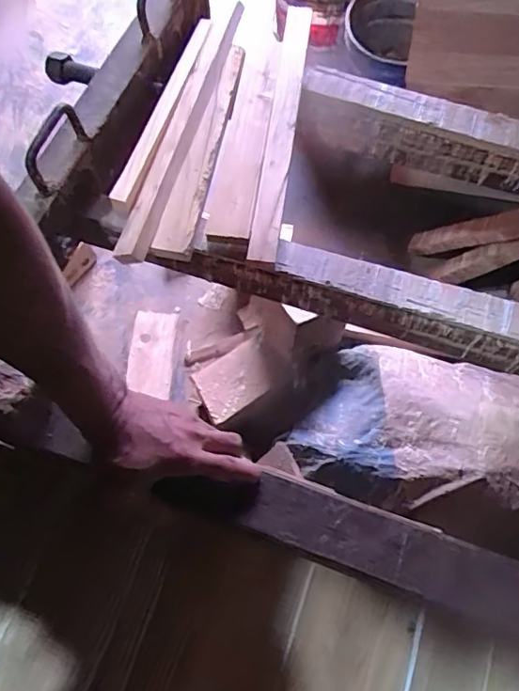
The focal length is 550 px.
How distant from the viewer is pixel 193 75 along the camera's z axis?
2.840 feet

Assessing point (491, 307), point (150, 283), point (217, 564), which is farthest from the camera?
point (150, 283)

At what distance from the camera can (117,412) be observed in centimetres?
49.9

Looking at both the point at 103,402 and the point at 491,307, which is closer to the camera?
the point at 103,402

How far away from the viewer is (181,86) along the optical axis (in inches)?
33.71

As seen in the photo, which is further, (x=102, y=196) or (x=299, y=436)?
(x=299, y=436)

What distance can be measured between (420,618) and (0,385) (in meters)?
0.468

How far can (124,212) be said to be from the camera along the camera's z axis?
0.772 m

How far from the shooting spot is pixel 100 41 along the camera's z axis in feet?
6.633

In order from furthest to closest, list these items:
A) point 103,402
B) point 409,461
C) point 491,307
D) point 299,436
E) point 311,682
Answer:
point 299,436
point 409,461
point 491,307
point 311,682
point 103,402

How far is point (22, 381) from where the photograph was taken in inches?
20.53

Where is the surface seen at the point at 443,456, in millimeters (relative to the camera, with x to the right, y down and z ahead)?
(331, 199, 994)

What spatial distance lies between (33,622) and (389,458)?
2.177ft

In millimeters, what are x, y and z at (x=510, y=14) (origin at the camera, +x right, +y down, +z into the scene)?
(542, -717, 1157)

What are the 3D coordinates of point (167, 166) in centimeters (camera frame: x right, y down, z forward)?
(-13.3, -26.0, 78.8)

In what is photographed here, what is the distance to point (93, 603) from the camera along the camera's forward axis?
1.907 ft

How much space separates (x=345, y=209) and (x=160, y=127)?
37.98 inches

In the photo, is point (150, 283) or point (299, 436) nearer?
point (299, 436)

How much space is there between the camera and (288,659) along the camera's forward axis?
0.550 meters

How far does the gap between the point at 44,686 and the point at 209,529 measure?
8.33 inches

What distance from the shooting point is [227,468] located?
1.654 ft

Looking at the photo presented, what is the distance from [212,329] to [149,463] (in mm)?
1008

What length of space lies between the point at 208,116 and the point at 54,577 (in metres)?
0.660
